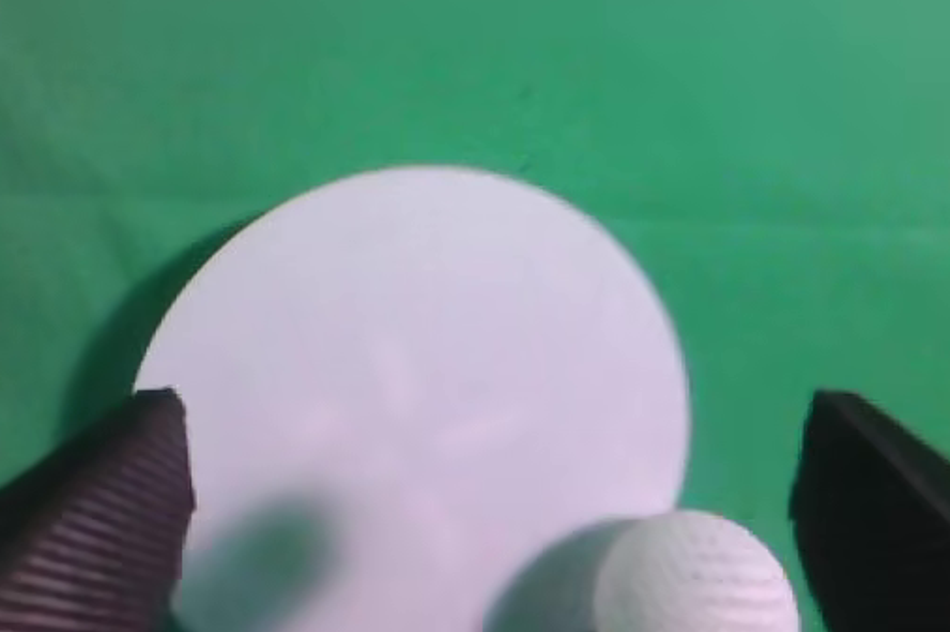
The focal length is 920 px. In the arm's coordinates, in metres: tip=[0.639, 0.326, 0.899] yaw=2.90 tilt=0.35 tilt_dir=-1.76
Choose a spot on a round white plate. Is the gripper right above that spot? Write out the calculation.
Round white plate: pixel (417, 419)
Spot straight below the gripper: (501, 359)
Error right in the picture: about -0.018 m
Error up in the picture: about -0.013 m
Picture right, in the arm's axes = (cos(yaw), sin(yaw)) = (cos(2.90), sin(2.90)) = (-0.971, 0.239)
Picture up, in the arm's axes = (-sin(yaw), cos(yaw)) = (-0.239, -0.971)
Move = error right * picture right + error up * picture up = -0.018 * (-0.971, 0.239) + (-0.013) * (-0.239, -0.971) = (0.021, 0.008) m
New position = tip + move = (0.639, 0.326) + (0.021, 0.008) = (0.660, 0.334) m
Length of the move = sqrt(0.021^2 + 0.008^2) = 0.022 m
Lined up (within 0.02 m)? 0.022 >= 0.02, so no
